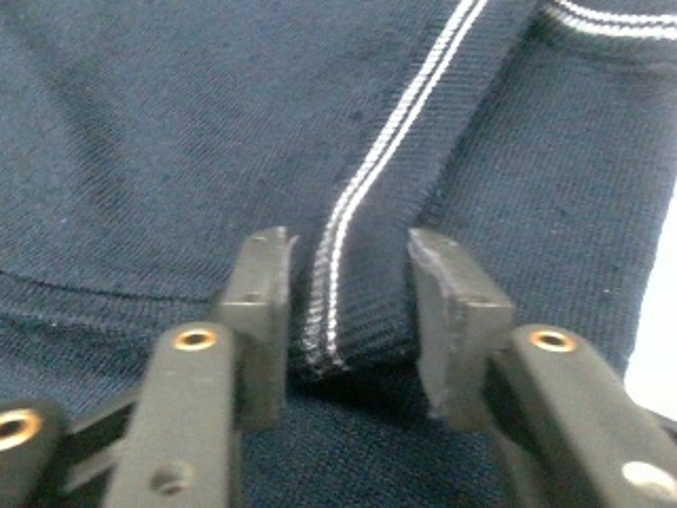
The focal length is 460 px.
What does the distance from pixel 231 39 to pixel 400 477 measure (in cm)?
16.6

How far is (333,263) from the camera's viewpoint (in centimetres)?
10.9

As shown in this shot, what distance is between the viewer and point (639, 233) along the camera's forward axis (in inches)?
4.41

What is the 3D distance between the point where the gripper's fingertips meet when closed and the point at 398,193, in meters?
0.028

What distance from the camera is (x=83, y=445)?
61 mm

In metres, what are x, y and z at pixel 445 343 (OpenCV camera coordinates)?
(0.018, 0.016, 0.081)

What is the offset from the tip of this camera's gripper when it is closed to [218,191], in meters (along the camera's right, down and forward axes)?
(-0.039, -0.028, 0.027)

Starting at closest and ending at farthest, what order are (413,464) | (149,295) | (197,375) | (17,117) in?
(197,375)
(413,464)
(149,295)
(17,117)

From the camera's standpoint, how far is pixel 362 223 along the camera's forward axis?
11.5cm

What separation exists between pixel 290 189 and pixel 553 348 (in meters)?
0.085

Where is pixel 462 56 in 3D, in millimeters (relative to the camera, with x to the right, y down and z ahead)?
(39, -63, 148)

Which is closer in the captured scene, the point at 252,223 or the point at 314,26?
the point at 252,223

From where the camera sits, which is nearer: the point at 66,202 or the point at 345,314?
the point at 345,314

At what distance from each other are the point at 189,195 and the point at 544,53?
13.3 centimetres

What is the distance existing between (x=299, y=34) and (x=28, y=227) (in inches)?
4.66

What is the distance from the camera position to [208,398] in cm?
5.9

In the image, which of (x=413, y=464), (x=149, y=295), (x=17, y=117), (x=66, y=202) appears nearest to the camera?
(x=413, y=464)

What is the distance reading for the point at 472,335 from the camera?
0.077 metres

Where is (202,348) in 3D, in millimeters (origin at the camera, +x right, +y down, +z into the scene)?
(-21, 14, 69)

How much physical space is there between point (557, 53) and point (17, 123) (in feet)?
0.646

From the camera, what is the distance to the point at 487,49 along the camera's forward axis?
0.485 ft

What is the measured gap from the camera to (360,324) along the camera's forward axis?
9.8 centimetres

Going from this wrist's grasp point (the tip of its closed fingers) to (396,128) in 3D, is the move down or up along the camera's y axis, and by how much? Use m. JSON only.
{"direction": "up", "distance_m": 0.045}

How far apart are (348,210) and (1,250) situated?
0.328 ft

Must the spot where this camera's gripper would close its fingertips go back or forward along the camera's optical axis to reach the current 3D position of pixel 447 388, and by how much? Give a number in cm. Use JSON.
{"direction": "back", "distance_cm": 3.2}

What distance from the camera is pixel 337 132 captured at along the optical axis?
14.4cm

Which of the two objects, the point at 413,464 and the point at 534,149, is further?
the point at 534,149
